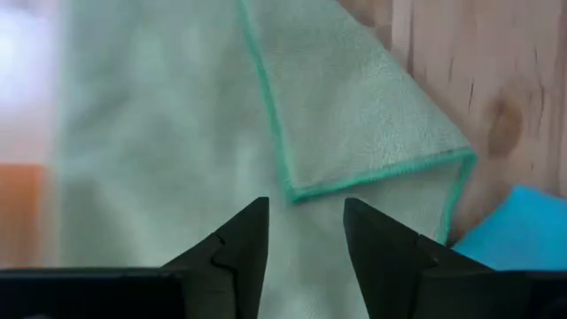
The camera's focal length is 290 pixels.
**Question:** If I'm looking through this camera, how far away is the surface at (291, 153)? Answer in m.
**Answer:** 0.174 meters

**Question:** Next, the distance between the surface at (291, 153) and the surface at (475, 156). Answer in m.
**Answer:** 0.108 meters

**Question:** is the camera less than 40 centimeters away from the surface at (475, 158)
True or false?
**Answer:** True

